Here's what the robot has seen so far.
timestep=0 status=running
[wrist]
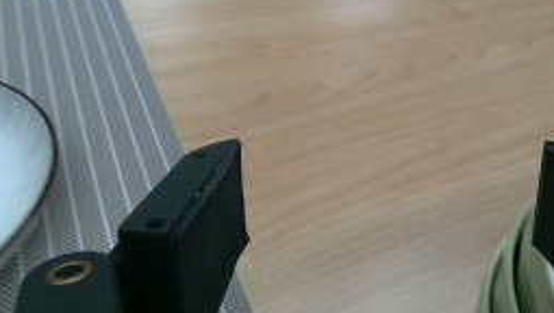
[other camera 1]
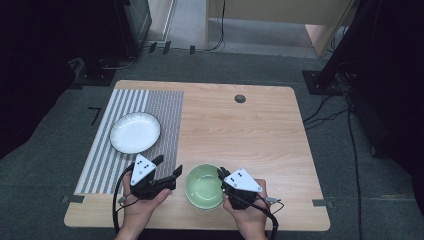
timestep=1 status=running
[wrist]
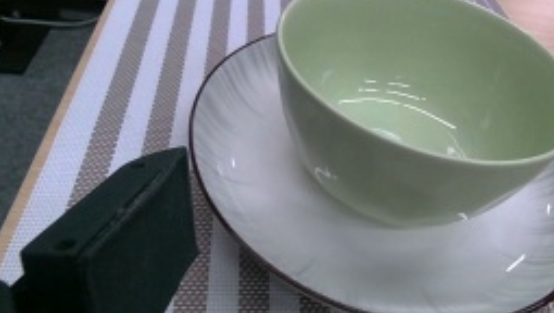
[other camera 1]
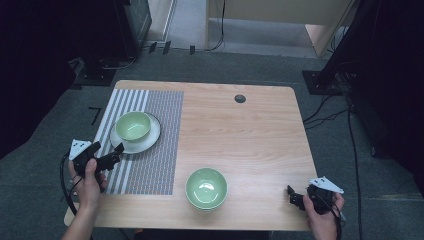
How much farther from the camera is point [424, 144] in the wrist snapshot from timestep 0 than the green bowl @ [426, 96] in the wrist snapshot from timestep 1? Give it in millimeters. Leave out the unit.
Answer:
70
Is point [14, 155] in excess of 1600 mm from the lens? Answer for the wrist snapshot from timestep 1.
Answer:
No
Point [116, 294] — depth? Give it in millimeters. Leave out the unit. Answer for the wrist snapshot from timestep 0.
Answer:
68
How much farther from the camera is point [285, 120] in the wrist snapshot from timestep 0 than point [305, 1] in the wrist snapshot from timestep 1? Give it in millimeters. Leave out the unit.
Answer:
126
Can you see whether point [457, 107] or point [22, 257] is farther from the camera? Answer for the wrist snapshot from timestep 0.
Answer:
point [457, 107]
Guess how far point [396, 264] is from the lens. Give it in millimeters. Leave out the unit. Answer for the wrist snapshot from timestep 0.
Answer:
244
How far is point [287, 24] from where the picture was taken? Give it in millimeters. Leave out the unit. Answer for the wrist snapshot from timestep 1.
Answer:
187
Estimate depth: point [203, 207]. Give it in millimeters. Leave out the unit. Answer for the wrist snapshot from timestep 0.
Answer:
84
